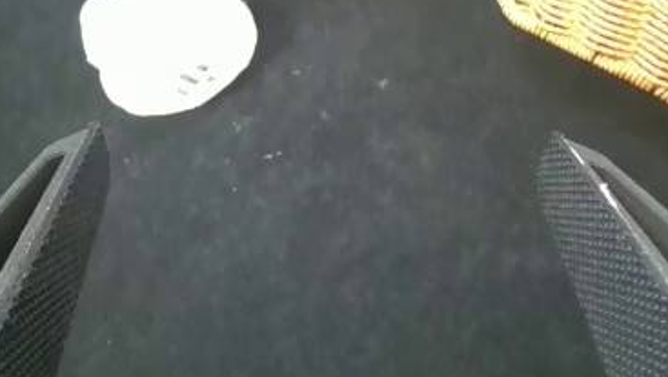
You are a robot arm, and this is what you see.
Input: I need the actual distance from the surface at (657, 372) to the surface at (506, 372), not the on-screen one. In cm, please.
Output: 17.0 centimeters
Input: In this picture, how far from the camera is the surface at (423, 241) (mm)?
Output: 284 millimeters
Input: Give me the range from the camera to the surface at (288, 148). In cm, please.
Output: 32.3 centimeters
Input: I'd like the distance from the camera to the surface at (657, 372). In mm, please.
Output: 90 millimeters
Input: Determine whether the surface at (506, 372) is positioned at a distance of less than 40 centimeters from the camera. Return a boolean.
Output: true
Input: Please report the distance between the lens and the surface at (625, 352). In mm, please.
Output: 98 millimeters
